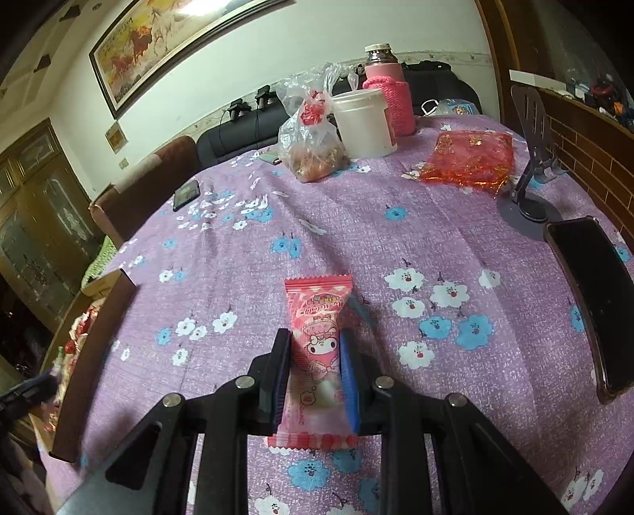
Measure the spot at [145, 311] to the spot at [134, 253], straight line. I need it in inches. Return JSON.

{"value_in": 9.7}

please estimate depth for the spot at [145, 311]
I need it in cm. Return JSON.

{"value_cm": 25.6}

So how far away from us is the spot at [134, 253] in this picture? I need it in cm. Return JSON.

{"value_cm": 41.5}

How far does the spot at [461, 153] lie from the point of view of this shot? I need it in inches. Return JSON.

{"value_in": 10.0}

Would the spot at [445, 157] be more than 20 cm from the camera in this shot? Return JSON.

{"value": true}

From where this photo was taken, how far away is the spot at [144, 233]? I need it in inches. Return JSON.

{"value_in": 18.9}

